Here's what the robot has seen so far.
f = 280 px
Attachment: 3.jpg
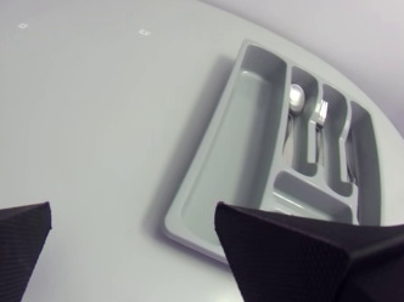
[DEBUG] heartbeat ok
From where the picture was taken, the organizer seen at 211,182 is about 32.1 cm away.
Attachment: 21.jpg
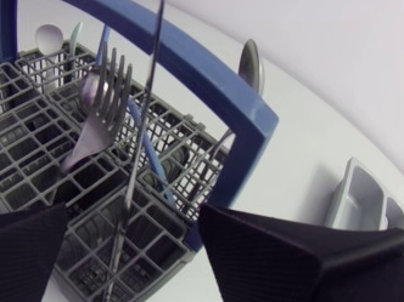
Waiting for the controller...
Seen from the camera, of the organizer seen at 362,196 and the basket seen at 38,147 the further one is the organizer.
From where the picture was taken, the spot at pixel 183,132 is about 21.4 cm away.
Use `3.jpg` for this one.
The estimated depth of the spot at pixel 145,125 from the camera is 34.3 cm.
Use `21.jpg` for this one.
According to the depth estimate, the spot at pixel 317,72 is 61.3 cm from the camera.
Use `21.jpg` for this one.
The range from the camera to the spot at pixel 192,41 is 10.1 cm.
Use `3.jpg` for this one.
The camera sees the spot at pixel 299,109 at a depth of 45.0 cm.
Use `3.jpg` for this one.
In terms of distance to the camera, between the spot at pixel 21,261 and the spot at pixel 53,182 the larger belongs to the spot at pixel 53,182.
